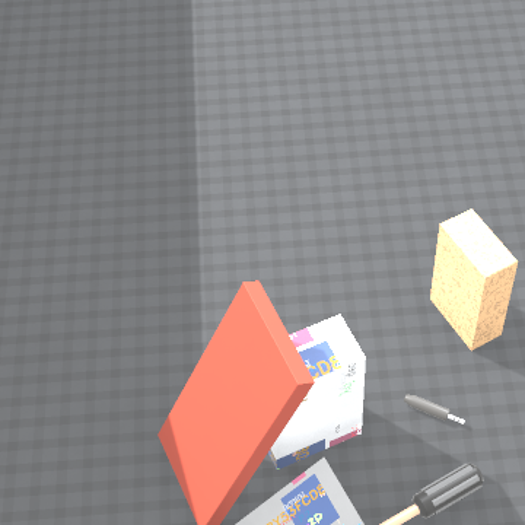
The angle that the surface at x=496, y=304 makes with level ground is 90°.
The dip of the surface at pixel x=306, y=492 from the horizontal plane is 28°.
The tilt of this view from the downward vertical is 36°.
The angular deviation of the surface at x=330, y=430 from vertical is 0°.
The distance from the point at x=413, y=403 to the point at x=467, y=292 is 3.8 inches.
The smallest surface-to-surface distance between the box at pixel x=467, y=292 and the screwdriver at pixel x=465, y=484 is 4.2 inches.
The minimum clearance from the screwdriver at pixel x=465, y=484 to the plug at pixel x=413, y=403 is 1.5 inches.
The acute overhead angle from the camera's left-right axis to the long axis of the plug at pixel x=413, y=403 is 27°.
